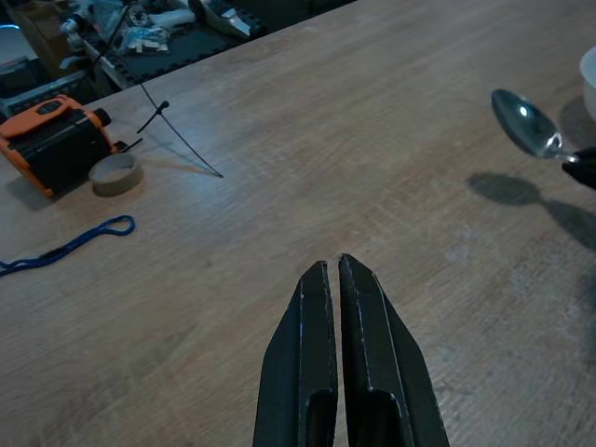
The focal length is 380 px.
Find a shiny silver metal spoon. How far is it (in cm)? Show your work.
Location: (528, 128)
Endpoints: (492, 91), (562, 161)
Apparent size = sqrt((562 - 492)^2 + (161 - 91)^2) = 99 px
Actual size ≈ 7.2 cm
Distance = focal length * actual size / apparent size = 380 * 7.2 / 99 = 27.6 cm
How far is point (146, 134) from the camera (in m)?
0.432
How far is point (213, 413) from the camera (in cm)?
21.7
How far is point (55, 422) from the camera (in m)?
0.224
